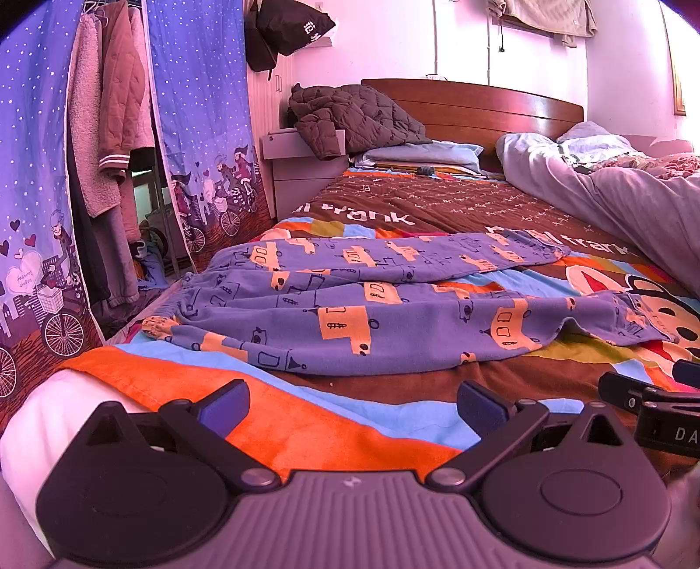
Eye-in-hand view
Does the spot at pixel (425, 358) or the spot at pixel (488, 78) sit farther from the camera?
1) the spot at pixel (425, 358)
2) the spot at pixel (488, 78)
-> 2
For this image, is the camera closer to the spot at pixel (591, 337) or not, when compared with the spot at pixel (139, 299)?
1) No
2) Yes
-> 2
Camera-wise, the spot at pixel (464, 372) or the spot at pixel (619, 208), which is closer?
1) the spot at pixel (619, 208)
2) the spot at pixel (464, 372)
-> 2
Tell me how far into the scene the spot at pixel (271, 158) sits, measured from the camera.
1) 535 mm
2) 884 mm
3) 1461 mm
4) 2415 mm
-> 3
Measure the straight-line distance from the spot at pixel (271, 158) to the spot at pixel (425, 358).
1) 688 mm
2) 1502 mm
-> 2
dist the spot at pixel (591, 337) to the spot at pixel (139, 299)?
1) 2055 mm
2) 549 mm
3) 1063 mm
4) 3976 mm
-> 3
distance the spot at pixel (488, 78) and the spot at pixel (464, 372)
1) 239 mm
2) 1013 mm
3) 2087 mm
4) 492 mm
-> 3
